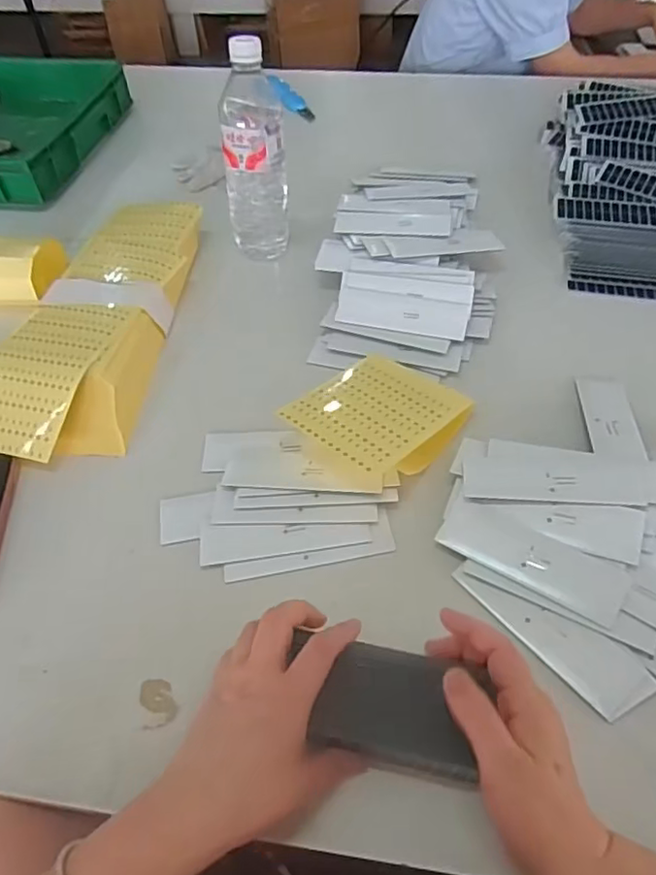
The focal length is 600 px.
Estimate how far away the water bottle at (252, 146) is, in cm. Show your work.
Opposite edges: (244, 34), (261, 259)
True size ~ 25.4 cm
Apparent size = sqrt((261 - 244)**2 + (259 - 34)**2) = 226 px
Depth = focal length * true size / apparent size = 600 * 25.4 / 226 = 67.4 cm
